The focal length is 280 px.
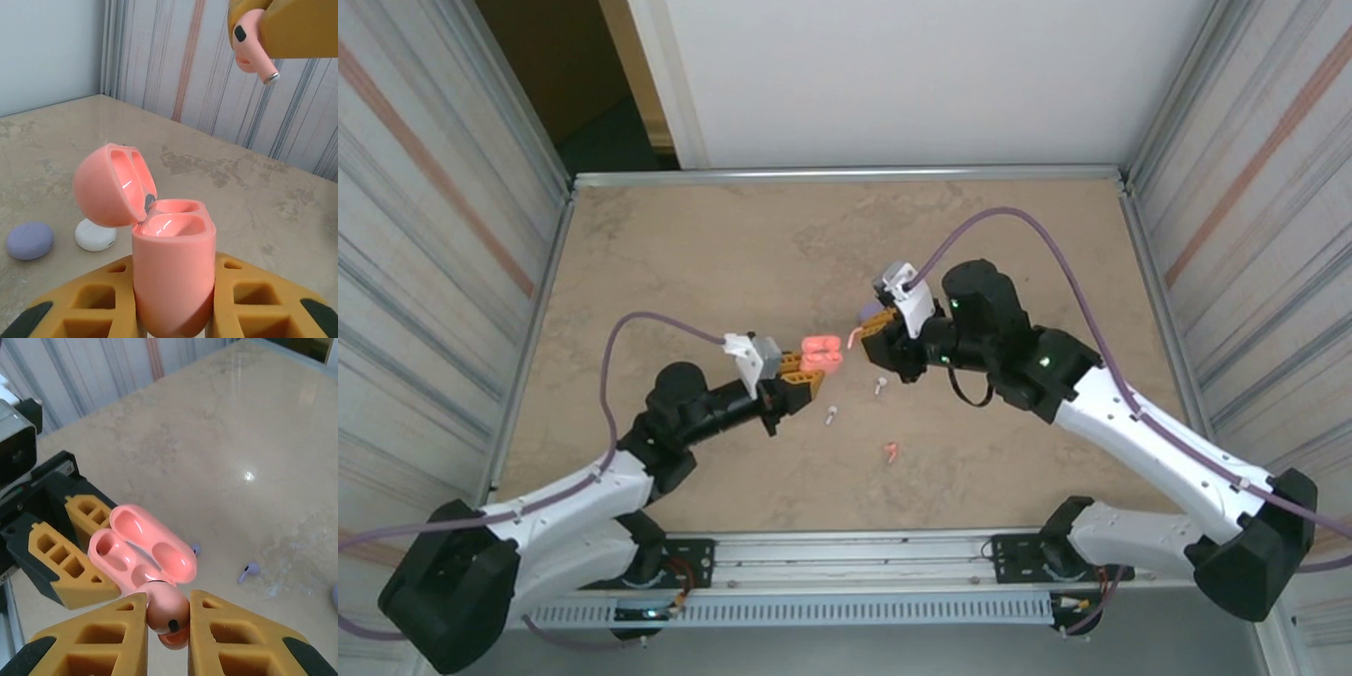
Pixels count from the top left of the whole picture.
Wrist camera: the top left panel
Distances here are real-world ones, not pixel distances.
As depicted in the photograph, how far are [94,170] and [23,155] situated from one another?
47.9 cm

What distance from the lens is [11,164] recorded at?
452 mm

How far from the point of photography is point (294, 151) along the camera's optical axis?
0.696m

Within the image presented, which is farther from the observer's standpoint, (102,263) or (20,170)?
(20,170)

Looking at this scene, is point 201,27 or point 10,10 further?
point 201,27

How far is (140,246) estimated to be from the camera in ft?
0.207

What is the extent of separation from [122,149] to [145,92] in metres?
0.800

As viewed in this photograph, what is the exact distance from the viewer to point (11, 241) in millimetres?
303

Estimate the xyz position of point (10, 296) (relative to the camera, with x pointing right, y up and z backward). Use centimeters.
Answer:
(-15.6, -12.5, -26.8)

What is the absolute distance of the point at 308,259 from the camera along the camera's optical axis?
38.7cm

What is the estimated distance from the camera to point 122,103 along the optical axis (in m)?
0.792

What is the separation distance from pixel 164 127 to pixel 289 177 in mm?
318

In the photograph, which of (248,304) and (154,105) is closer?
(248,304)

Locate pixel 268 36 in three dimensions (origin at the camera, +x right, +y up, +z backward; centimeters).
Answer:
(3.5, 4.7, -9.5)

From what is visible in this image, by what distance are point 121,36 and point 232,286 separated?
0.867 metres

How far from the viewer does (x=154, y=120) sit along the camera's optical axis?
0.728 metres

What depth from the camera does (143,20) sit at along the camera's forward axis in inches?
29.86
